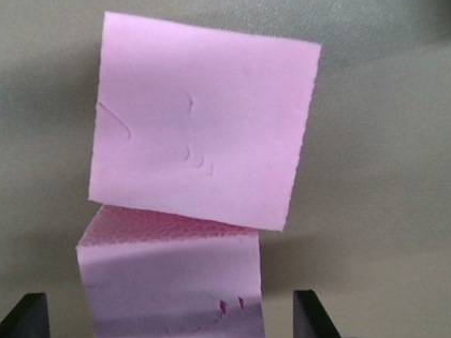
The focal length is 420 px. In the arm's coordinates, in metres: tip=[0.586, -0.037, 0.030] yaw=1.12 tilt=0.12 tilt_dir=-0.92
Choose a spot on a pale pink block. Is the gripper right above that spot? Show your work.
Pale pink block: at (202, 107)
Where the gripper would land: (171, 297)
Offset right in the picture: about 0.014 m
Offset up in the picture: about 0.079 m
Picture right, in the arm's axes = (cos(yaw), sin(yaw)) = (cos(1.12), sin(1.12)) = (0.436, 0.900)
Picture up, in the arm's axes = (-sin(yaw), cos(yaw)) = (-0.900, 0.436)
Move = offset right * picture right + offset up * picture up = 0.014 * (0.436, 0.900) + 0.079 * (-0.900, 0.436) = (-0.065, 0.047) m
Goal = tip + move = (0.586, -0.037) + (-0.065, 0.047) = (0.521, 0.010) m
Distance to move = sqrt((-0.065)^2 + 0.047^2) = 0.080 m
Lined up (within 0.02 m)? 0.080 >= 0.02, so no
